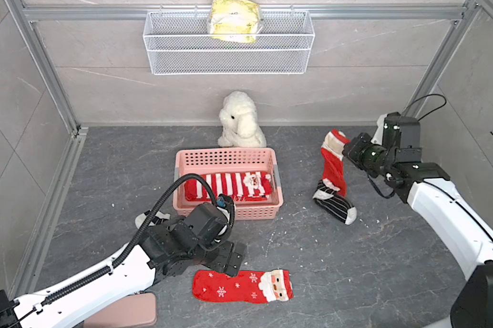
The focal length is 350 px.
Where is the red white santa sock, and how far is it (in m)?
(236, 184), 1.022 m
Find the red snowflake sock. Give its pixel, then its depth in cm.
(256, 288), 85.8 cm
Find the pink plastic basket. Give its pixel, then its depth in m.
(187, 160), 1.077 m
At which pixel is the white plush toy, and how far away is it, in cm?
(238, 115), 98.3 cm
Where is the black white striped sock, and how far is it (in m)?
(141, 219), 0.985 m
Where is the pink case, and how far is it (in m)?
(137, 310), 0.841 m
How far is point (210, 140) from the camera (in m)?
1.19
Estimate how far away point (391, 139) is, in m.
0.67
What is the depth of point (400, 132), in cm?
64.8
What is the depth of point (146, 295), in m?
0.84
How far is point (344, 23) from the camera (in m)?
0.98
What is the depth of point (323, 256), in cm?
92.9
